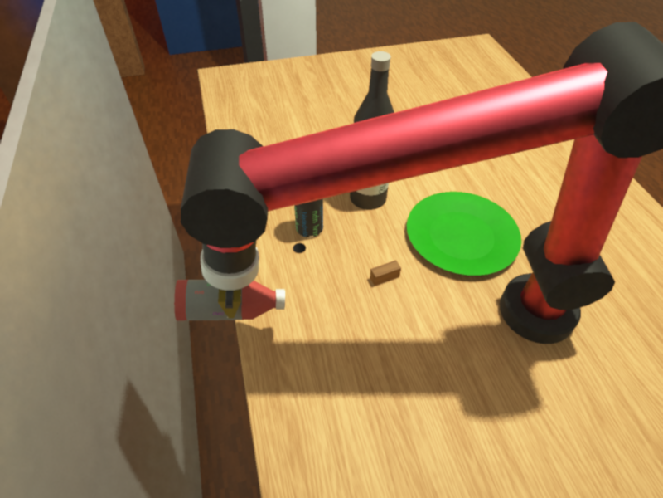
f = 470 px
Find the real distance, not the image one, between the block at pixel 384,272 and the plate at pixel 464,233. (in centimeters) Reply in plain English.
Close to 19.8 centimetres.

Please compute the straight-line distance between the bottle at pixel 206,306 and the surface at 175,239. (in centimeters) Reply in plain English.
~108.5 centimetres

I need to know which is nearer the camera, the bottle at pixel 206,306 or the block at pixel 384,272. Reply in plain English.
The bottle is nearer.

Does the camera see the plate at pixel 464,233 at a greater distance than the surface at 175,239? (Y/N)
N.

